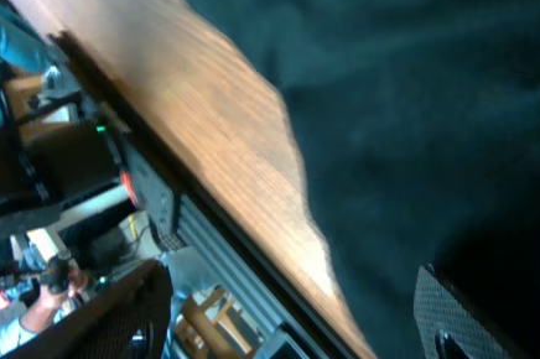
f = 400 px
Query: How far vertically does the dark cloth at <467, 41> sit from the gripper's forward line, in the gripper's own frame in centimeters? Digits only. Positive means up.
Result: 4.2
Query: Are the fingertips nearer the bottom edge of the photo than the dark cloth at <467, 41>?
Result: yes
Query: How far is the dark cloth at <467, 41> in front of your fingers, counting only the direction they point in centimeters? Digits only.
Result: 7.0
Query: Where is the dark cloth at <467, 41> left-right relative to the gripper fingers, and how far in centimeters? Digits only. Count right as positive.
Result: 6.1
